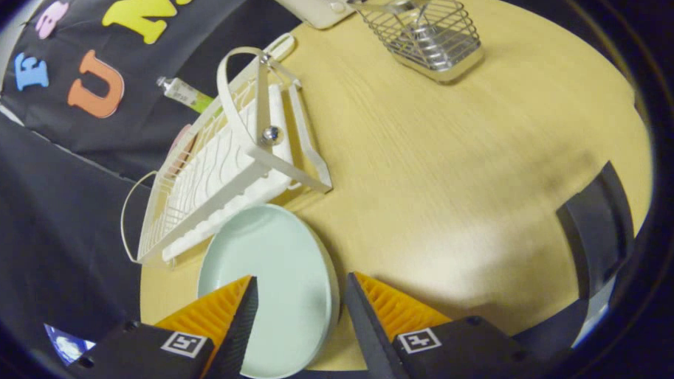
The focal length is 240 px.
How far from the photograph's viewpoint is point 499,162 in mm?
129

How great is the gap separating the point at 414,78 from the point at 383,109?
0.056 metres

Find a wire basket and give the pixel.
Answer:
[425, 32]

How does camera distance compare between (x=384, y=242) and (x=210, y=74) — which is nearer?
(x=384, y=242)

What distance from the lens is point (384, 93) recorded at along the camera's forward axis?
0.227 m

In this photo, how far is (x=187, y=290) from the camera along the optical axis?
0.291 m

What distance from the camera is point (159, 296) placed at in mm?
356

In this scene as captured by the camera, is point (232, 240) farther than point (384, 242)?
Yes

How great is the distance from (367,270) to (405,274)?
28 mm

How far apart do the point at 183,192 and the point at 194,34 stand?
0.614m

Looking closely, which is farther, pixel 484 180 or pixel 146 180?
pixel 146 180

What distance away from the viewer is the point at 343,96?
0.263 metres

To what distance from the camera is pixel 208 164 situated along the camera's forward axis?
1.263 feet

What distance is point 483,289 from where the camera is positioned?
103mm

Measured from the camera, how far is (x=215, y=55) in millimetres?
597

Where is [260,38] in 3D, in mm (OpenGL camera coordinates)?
(-226, 571, -596)

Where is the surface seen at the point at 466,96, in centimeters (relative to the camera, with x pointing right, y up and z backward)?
(11.3, 8.7, -16.3)

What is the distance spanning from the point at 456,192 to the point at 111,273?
1.113 m

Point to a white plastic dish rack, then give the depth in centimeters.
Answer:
[226, 165], 33.5 centimeters

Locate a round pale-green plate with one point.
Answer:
(274, 283)
